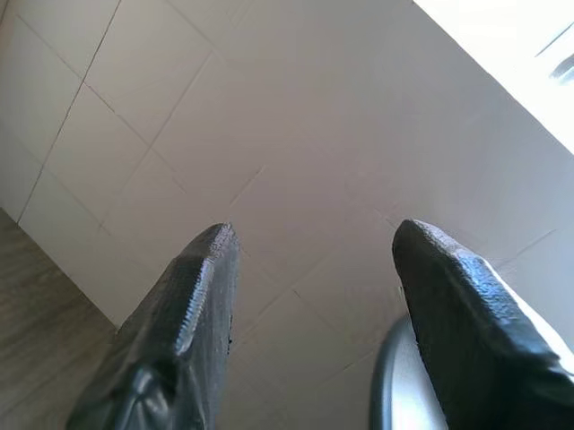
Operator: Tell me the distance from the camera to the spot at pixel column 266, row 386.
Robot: 0.821 m.
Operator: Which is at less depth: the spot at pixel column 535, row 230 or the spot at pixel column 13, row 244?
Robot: The spot at pixel column 535, row 230.
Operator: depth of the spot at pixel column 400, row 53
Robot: 0.508 m.
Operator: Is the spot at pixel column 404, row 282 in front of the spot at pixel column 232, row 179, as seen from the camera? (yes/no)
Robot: Yes.
